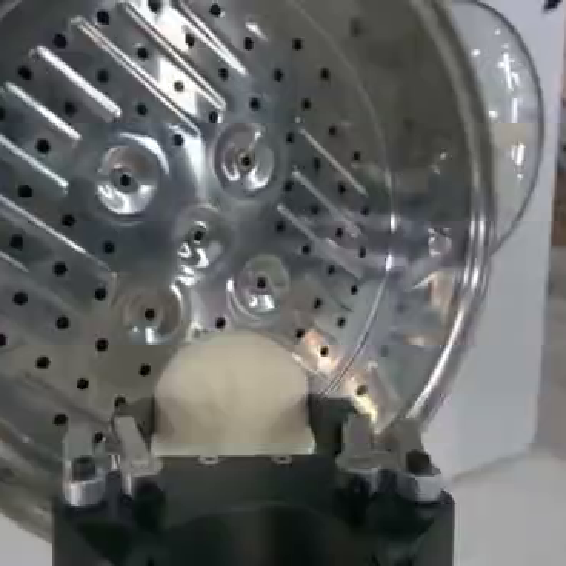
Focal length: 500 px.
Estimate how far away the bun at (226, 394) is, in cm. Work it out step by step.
Actual size ≈ 6.3 cm
Edges: (154, 396), (307, 392)
Size in pixels = √((307 - 154)² + (396 - 392)²) = 153 px
Depth = focal length · actual size / size in pixels = 500 · 6.3 / 153 = 20.6 cm
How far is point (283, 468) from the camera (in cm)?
12.7
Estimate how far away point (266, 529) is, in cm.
10.6
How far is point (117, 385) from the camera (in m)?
0.278
